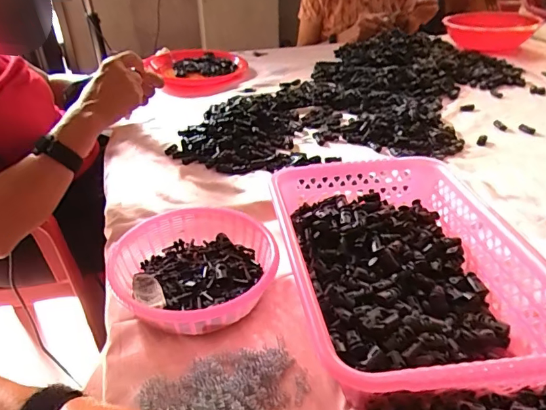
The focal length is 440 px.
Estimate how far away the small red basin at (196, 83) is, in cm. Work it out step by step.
Endpoints: (146, 69), (247, 61)
Real size ≈ 24.8 cm
Apparent size = √((247 - 146)² + (69 - 61)²) = 101 px
Depth = focal length × real size / apparent size = 440 × 24.8 / 101 = 108.0 cm
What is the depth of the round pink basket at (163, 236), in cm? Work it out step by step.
Endpoints: (106, 270), (277, 270)
Real size ≈ 18.0 cm
Apparent size = 277 - 106 = 171 px
Depth = focal length × real size / apparent size = 440 × 18.0 / 171 = 46.3 cm
